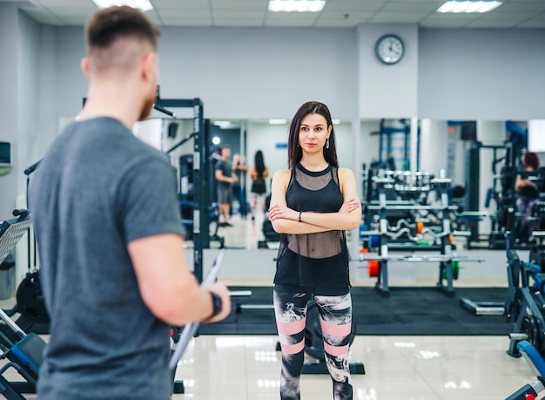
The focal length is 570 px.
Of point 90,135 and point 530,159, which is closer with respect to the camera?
point 90,135

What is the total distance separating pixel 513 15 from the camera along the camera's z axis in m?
6.50

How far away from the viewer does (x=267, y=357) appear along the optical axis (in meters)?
4.11

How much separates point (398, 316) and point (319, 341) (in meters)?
1.64

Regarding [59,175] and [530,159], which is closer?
[59,175]

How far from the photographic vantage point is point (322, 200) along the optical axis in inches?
94.1

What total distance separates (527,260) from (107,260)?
713cm

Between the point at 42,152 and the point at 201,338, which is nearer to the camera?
the point at 201,338

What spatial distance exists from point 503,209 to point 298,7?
3.10m

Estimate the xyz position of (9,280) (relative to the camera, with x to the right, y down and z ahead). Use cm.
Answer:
(-272, 83, 589)

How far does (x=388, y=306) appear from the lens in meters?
5.67

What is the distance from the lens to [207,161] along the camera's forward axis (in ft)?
16.6

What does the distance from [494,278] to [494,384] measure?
12.5ft

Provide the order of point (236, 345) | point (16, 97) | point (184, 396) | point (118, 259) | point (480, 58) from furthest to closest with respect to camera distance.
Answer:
point (480, 58) > point (16, 97) > point (236, 345) > point (184, 396) > point (118, 259)

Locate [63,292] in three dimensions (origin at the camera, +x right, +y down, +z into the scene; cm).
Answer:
(-38, 17, 104)

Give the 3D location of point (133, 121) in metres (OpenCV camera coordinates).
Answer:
(-0.27, -0.15, 1.11)

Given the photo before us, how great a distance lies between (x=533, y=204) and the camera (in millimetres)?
6410

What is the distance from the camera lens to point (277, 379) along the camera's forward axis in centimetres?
369

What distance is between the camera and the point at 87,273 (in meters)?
1.02

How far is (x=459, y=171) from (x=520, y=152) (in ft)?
2.52

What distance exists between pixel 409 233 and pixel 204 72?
10.3ft

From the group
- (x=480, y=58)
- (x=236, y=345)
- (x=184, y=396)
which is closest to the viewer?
(x=184, y=396)

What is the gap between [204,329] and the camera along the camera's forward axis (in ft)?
15.6
